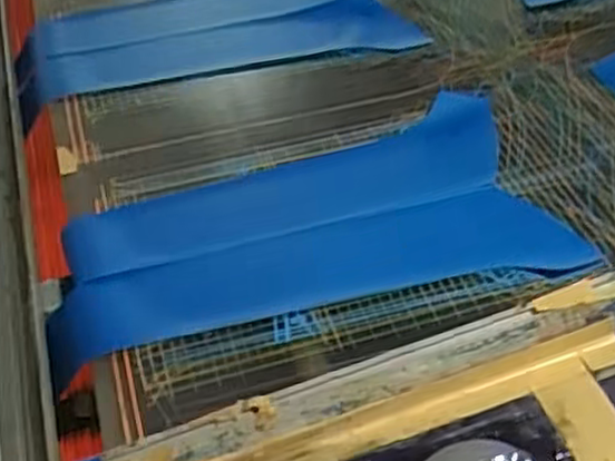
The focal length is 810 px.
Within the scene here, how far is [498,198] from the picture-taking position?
76.4 centimetres

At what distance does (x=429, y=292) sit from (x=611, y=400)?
0.597 ft

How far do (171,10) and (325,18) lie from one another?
0.610ft

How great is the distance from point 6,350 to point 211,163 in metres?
0.265

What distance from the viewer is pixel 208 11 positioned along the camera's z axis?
96.1 cm

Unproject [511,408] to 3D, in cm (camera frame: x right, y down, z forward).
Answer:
(14.4, 12.5, 56.9)

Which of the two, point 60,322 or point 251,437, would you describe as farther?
point 60,322

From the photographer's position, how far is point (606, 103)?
842 millimetres

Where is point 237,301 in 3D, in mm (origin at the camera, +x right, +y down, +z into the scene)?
(-60, 61, 704)

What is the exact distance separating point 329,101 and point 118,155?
0.226 m

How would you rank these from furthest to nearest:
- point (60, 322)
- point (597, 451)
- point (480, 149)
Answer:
point (480, 149)
point (60, 322)
point (597, 451)

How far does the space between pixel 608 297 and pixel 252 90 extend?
17.97 inches

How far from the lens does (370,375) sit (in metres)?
0.578

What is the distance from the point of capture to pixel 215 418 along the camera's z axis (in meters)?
0.577

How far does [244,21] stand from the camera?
0.958m

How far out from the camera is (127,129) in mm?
853

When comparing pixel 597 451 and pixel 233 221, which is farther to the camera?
pixel 233 221

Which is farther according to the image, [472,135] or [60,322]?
[472,135]

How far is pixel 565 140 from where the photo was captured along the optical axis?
0.811 metres

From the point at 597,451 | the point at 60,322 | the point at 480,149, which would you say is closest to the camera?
the point at 597,451

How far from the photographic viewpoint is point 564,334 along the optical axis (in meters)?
0.581

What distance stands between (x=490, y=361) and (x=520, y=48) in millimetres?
462

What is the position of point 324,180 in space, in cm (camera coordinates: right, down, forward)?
(1.7, -4.8, 78.3)
